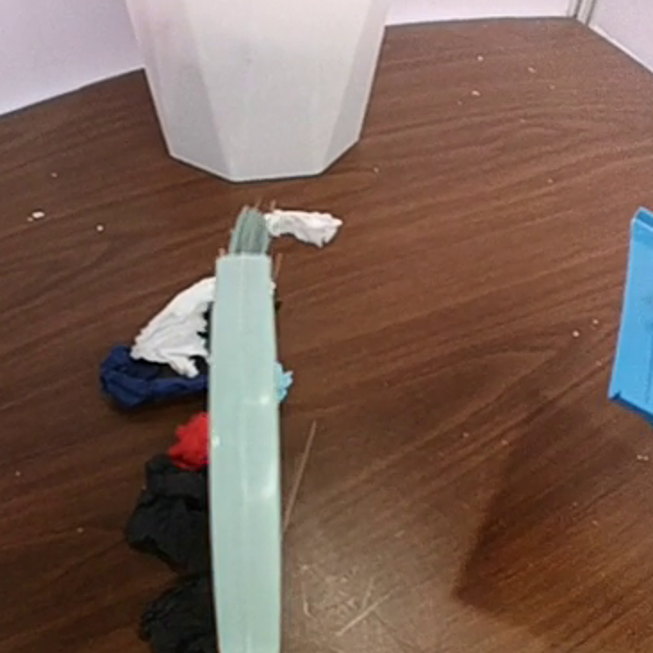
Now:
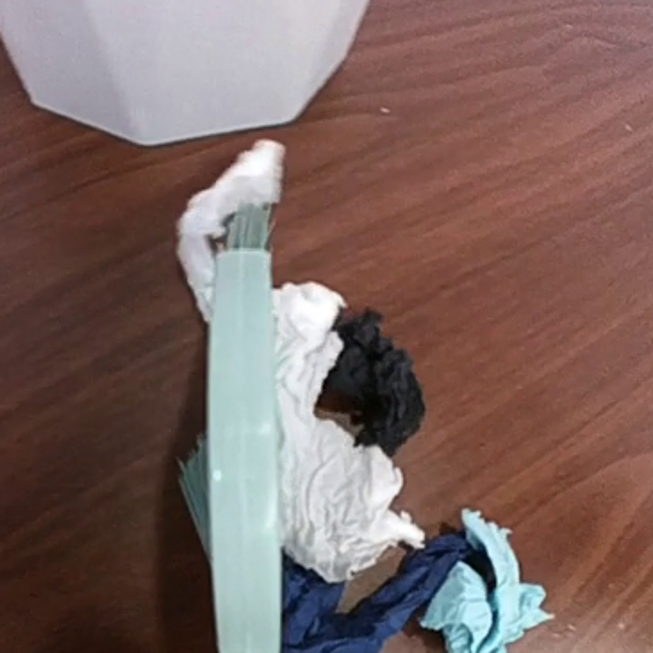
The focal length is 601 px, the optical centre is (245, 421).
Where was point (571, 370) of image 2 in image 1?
[475, 302]
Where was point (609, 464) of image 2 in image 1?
[498, 352]
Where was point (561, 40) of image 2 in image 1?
[512, 129]
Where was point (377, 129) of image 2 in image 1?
[369, 179]
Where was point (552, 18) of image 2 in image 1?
[510, 116]
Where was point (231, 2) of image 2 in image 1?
[280, 100]
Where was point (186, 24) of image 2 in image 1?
[257, 110]
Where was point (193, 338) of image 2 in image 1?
hidden
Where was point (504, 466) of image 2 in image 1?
[423, 343]
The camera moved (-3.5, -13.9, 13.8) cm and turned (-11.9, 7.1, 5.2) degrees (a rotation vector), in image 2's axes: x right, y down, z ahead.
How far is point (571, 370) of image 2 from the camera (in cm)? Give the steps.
In image 1: (475, 302)
Lens distortion: too large to triangulate
Depth by eye: about 21.0 cm
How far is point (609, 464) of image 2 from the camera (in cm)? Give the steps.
In image 1: (498, 352)
Lens distortion: too large to triangulate
Depth by eye: about 19.9 cm
